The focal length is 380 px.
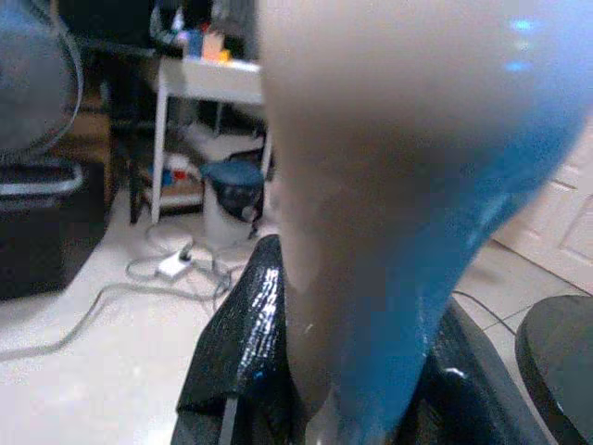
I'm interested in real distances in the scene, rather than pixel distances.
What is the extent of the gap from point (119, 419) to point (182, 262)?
0.506m

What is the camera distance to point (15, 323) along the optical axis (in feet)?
3.020

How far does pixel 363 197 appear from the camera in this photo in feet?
0.158

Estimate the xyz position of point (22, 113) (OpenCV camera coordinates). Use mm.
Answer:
(-660, -263, 889)

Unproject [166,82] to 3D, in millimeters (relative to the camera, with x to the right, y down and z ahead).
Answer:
(-430, -453, 1206)

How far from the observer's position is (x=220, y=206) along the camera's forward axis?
1.307m

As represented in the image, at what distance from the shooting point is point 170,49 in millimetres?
1135

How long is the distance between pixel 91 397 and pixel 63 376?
0.085 meters

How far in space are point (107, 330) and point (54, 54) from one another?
0.688 m

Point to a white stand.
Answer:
(200, 80)

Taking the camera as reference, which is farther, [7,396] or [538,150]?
[7,396]

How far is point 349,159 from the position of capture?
0.154 ft

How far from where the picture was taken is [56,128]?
36.75 inches

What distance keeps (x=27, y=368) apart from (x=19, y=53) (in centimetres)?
71.6

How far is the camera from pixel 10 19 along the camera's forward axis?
0.829 metres

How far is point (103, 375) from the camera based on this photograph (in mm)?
870

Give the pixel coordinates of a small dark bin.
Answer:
(232, 185)

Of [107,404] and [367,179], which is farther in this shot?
[107,404]

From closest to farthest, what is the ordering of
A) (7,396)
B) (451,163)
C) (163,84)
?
1. (451,163)
2. (7,396)
3. (163,84)
